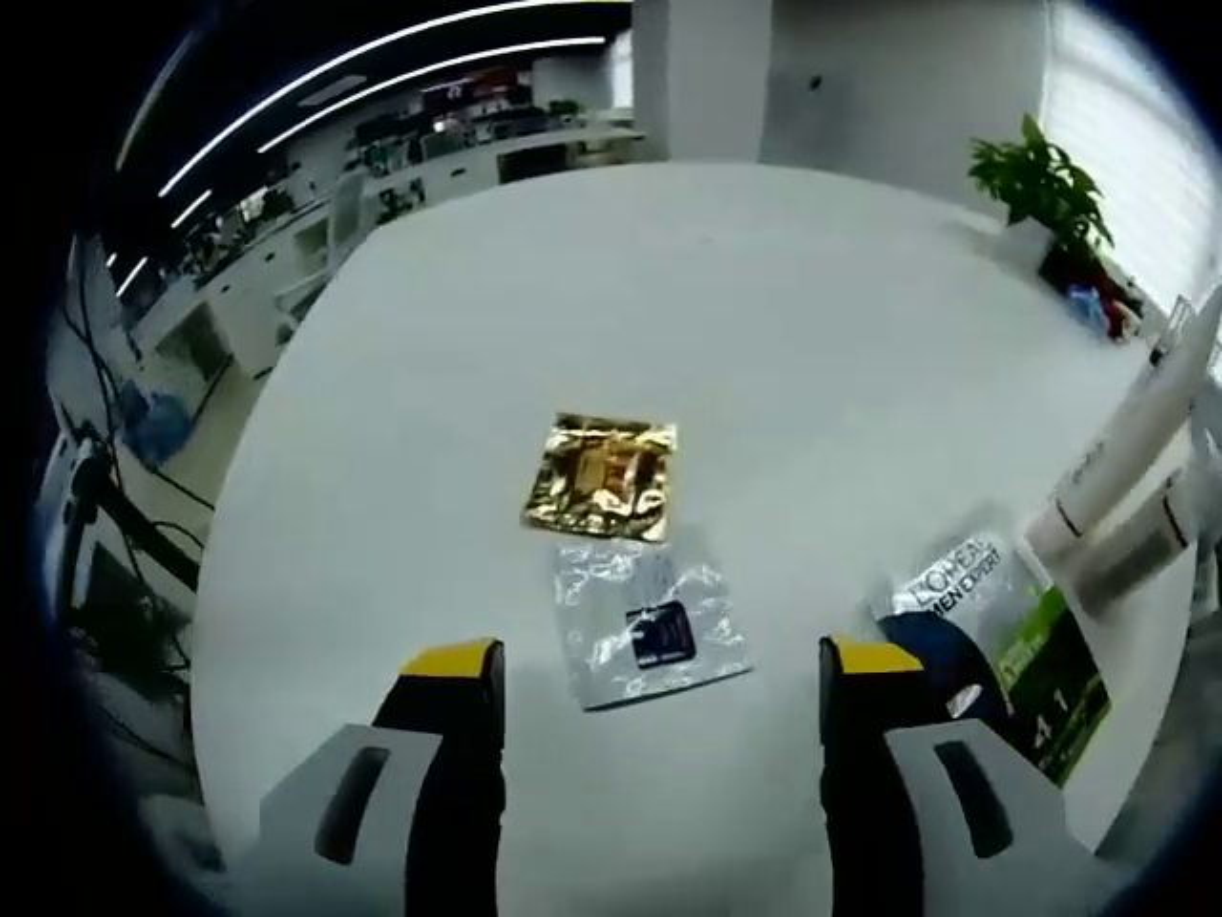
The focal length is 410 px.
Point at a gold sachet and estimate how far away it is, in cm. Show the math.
Position in the image: (600, 472)
Edges: (539, 471), (668, 485)
Apparent size = sqrt((668 - 539)**2 + (485 - 471)**2) = 130 px
True size ~ 6.1 cm
Depth = focal length * true size / apparent size = 410 * 6.1 / 130 = 19.2 cm
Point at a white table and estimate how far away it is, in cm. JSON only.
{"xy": [766, 287], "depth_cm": 30.0}
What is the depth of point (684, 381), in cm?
22.3
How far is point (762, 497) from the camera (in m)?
0.174
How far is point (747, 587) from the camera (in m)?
0.149
